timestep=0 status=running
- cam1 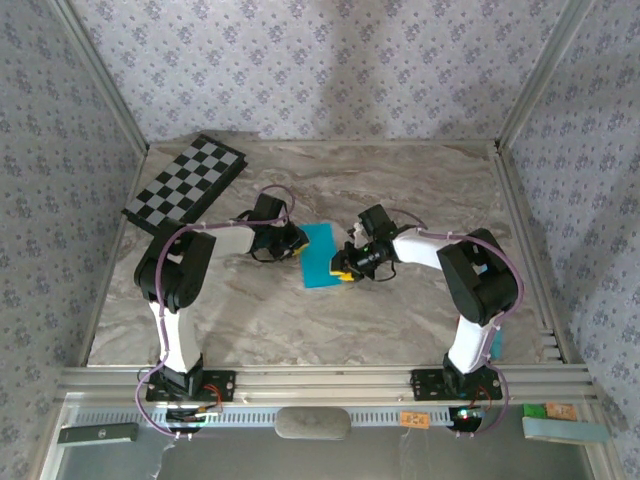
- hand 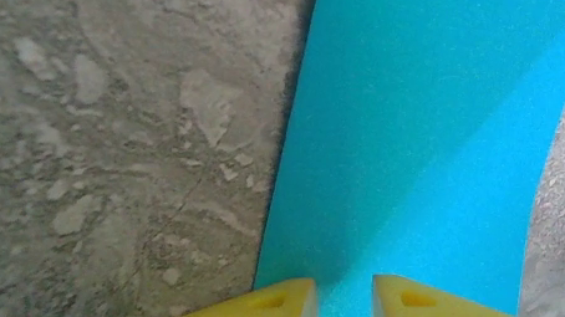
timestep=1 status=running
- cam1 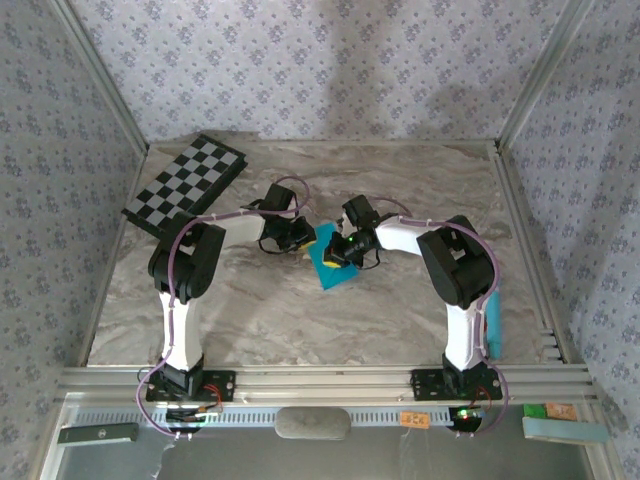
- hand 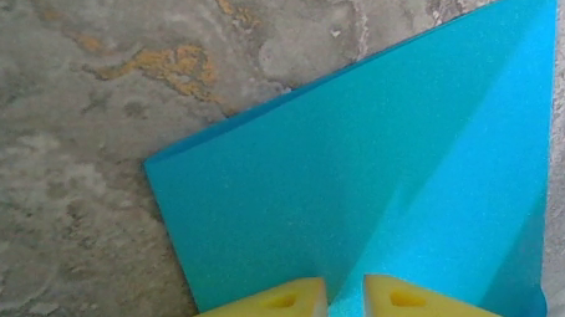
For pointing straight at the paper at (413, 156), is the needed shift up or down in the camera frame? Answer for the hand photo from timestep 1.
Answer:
Head up to aim at the paper at (413, 156).
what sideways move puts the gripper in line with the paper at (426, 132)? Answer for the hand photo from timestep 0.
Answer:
That's 0.7 in right.
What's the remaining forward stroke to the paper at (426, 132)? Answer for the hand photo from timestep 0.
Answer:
0.8 in or so.
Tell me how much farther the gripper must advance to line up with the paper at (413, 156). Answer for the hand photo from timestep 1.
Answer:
0.6 in forward.
